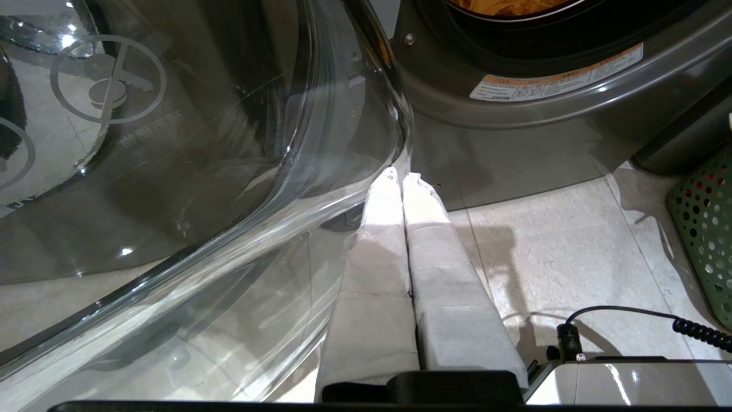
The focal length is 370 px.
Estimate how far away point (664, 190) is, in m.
0.84
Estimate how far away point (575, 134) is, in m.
0.62
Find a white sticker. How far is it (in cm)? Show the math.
Pixel: (496, 89)
Opposite edges: (469, 96), (639, 60)
Apparent size = sqrt((639 - 469)**2 + (96 - 60)**2) = 174 px
True size ~ 25.4 cm
Distance from the camera = focal length * true size / apparent size = 370 * 25.4 / 174 = 54.0 cm
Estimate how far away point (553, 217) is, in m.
0.82
